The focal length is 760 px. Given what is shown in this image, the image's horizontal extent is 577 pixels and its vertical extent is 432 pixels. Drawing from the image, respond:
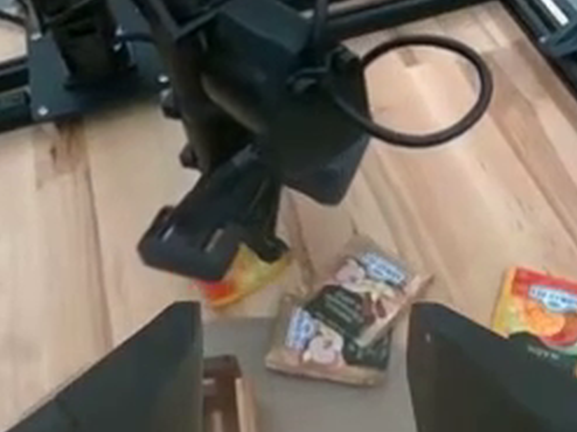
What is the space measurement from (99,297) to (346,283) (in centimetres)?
17.5

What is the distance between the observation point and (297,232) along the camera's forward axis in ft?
1.81

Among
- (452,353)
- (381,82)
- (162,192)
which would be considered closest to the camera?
(452,353)

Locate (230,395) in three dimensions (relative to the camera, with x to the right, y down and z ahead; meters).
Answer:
(-0.035, 0.106, 0.446)

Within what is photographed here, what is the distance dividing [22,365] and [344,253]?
234mm

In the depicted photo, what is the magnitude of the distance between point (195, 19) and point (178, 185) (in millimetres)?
243

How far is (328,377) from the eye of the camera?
0.47m

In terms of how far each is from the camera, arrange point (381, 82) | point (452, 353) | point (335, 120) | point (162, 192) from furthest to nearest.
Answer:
point (381, 82), point (162, 192), point (335, 120), point (452, 353)

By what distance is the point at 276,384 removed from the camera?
0.48 metres

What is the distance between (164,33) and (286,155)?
0.08 metres

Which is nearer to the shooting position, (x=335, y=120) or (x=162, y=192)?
(x=335, y=120)

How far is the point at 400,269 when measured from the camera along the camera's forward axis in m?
0.52

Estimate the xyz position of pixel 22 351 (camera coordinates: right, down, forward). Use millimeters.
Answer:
(-184, 93, 512)

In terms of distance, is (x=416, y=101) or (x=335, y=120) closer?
(x=335, y=120)

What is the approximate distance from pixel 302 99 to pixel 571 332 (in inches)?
9.72

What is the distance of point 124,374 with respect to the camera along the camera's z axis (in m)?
0.08

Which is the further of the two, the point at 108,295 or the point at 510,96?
the point at 510,96

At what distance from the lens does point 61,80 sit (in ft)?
2.12

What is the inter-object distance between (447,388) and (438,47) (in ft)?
1.93

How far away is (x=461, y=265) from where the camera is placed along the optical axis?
0.52 m

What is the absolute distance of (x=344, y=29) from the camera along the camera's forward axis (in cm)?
67.2

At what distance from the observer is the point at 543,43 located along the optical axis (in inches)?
24.25

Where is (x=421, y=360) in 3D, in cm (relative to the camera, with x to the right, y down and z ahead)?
(1.8, 1.9, 10.3)
